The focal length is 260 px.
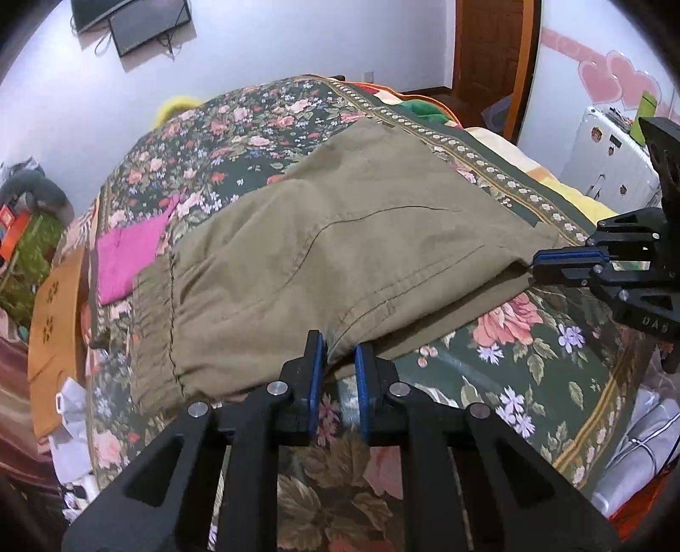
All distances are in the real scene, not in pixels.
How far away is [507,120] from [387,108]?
1.09 meters

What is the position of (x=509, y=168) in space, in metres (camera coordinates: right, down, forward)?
(0.228, -0.144, 0.280)

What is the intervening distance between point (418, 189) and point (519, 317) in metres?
0.18

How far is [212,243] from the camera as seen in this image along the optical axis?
224mm

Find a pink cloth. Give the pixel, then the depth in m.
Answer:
(128, 259), 0.365 m

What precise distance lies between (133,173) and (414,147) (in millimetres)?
688

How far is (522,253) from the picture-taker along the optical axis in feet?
0.53

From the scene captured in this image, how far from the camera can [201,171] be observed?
35.7cm

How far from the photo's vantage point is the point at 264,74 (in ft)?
3.77

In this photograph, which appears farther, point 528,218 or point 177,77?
point 177,77

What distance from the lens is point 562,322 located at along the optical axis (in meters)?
0.13

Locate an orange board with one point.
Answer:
[53,314]

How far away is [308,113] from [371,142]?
257 millimetres

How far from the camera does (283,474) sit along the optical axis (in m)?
0.10

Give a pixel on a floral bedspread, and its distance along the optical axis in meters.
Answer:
[531,370], 0.110 meters

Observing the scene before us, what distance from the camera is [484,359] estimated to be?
0.12m

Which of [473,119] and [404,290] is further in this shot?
[473,119]

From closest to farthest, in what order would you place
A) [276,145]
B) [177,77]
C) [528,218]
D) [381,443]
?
1. [381,443]
2. [528,218]
3. [276,145]
4. [177,77]

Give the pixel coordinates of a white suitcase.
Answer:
[608, 161]

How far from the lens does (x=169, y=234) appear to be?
0.29m

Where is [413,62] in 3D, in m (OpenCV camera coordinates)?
(0.575, -1.698, 1.521)
